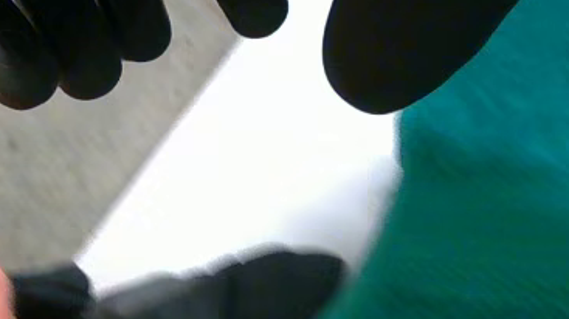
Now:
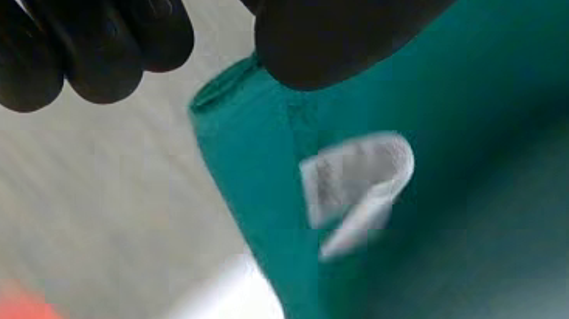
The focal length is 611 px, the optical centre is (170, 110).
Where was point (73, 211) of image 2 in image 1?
out of view
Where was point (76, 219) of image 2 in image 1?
out of view
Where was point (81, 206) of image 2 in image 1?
out of view
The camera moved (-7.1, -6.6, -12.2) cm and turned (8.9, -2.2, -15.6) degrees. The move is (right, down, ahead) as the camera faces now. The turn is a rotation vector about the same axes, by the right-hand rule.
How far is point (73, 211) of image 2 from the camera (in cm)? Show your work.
In image 1: out of view, so can't triangulate
Estimated depth ≈ 60.4 cm
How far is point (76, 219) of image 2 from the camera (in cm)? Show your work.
In image 1: out of view, so can't triangulate
Estimated depth ≈ 60.4 cm
